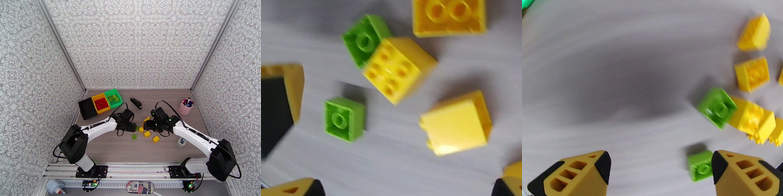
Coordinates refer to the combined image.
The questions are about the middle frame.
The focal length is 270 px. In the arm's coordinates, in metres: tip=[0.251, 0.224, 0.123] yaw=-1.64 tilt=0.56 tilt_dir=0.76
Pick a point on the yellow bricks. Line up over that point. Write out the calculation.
Yellow bricks: pixel (448, 10)
Spot straight below the gripper: (471, 127)
Offset right in the image ≈ -0.020 m
Offset up in the image ≈ 0.075 m
Image right, in the arm's axes = (cos(yaw), sin(yaw)) = (cos(-1.64), sin(-1.64)) = (-0.069, -0.998)
Image up, in the arm's axes = (-sin(yaw), cos(yaw)) = (0.998, -0.069)
Move = offset right · image right + offset up · image up = -0.020 · (-0.069, -0.998) + 0.075 · (0.998, -0.069) = (0.076, 0.015) m
New position = tip + move = (0.251, 0.224) + (0.076, 0.015) = (0.327, 0.239) m
Distance to move = √(0.076² + 0.015²) = 0.077 m
Lined up before the move (within 0.02 m)? 0.077 ≥ 0.02, so no
